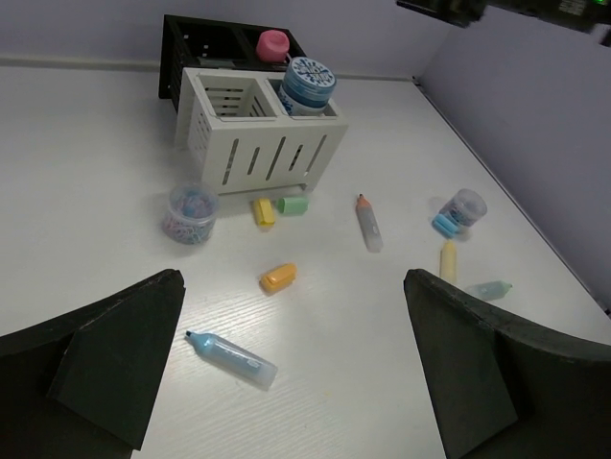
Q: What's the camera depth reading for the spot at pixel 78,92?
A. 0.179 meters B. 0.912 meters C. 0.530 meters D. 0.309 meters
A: C
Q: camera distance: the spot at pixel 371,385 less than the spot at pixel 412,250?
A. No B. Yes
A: B
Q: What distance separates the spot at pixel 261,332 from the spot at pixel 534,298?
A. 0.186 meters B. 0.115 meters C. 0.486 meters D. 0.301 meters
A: C
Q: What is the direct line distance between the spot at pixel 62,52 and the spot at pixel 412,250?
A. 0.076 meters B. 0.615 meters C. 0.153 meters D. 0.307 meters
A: B
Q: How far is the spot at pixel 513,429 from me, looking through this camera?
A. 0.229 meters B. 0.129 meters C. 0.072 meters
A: C
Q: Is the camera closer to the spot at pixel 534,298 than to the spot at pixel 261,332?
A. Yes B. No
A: B
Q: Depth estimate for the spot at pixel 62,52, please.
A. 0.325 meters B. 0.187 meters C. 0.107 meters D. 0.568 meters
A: D
